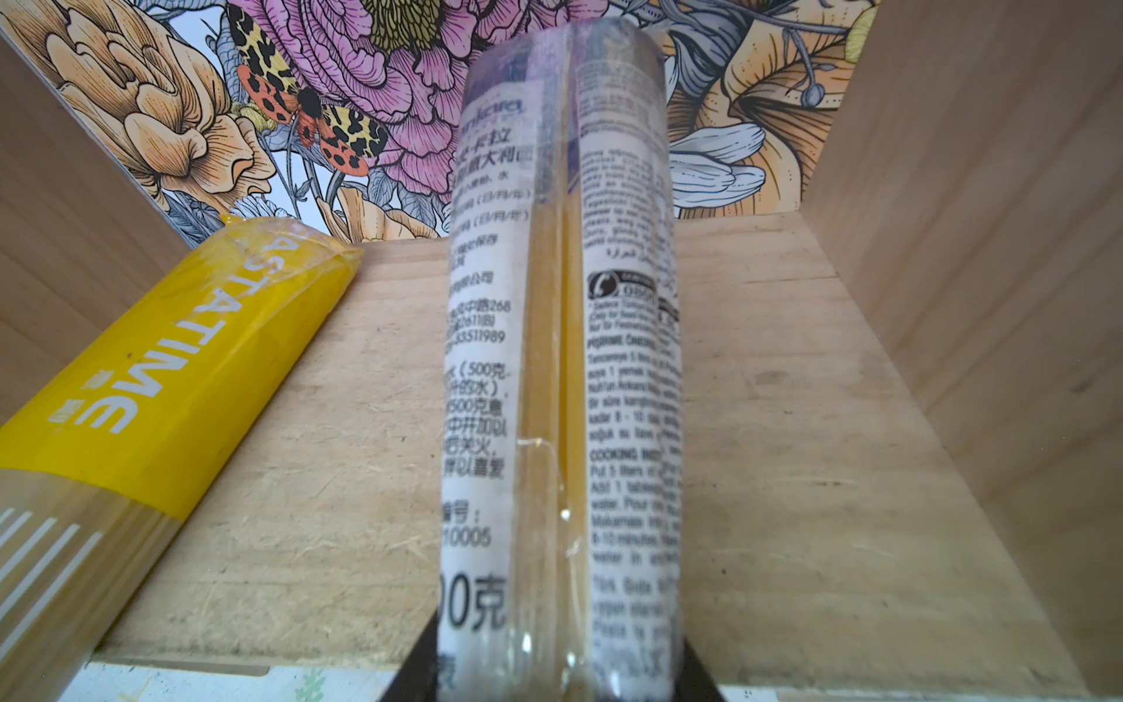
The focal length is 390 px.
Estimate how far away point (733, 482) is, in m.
0.134
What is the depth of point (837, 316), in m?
0.171
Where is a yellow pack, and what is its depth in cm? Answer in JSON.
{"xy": [138, 422], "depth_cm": 13.6}
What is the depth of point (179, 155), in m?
0.493
